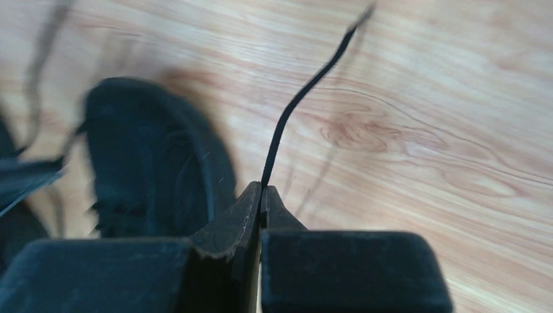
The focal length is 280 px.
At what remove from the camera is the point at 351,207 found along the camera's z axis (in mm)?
219

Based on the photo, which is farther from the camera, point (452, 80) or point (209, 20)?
point (209, 20)

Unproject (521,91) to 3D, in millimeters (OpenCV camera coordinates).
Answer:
(141, -36, 157)

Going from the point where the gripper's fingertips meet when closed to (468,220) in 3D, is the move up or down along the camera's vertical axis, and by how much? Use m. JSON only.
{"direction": "down", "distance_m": 0.028}

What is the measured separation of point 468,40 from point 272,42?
116mm

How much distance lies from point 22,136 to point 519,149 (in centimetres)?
45.4

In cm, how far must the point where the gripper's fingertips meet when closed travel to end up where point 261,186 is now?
1.0

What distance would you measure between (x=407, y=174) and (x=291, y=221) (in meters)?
0.138

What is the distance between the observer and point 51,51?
0.821 feet

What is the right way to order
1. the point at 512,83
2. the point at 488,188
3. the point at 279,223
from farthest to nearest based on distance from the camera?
the point at 488,188 → the point at 512,83 → the point at 279,223

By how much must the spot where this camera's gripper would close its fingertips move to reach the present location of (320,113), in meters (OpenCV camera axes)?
(0.039, -0.047, 0.048)

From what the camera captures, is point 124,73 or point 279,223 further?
point 124,73

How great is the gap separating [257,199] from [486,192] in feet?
0.531

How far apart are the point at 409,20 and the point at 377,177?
103 millimetres

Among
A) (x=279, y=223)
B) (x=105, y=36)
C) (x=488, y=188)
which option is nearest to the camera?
(x=279, y=223)

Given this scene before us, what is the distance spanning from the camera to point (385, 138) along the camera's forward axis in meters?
0.191

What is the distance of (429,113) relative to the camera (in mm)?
176

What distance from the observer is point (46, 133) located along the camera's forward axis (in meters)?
0.296

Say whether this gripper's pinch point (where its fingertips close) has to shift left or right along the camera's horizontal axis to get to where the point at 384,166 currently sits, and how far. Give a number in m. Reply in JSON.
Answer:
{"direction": "right", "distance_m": 0.084}

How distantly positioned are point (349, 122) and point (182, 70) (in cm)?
13.3

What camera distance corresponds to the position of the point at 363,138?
0.640 ft

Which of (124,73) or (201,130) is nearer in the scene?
(201,130)

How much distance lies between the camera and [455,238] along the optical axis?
7.98 inches

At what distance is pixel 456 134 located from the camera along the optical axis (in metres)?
0.176

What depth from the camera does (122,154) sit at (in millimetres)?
185

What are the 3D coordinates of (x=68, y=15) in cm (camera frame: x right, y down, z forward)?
(-17.0, -11.6, 22.9)

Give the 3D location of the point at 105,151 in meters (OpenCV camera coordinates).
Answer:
(-0.112, -0.002, 0.186)
